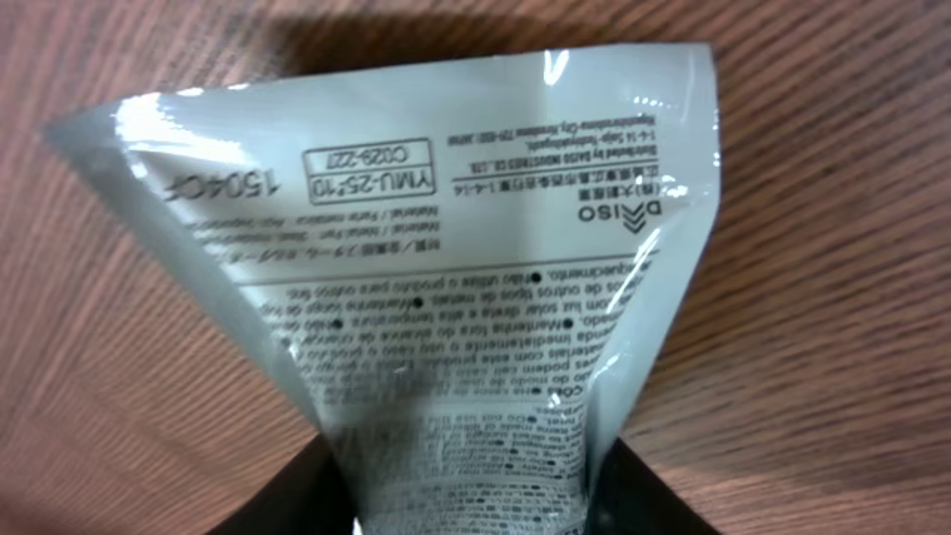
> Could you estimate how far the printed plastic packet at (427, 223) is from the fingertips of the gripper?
52 mm, roughly.
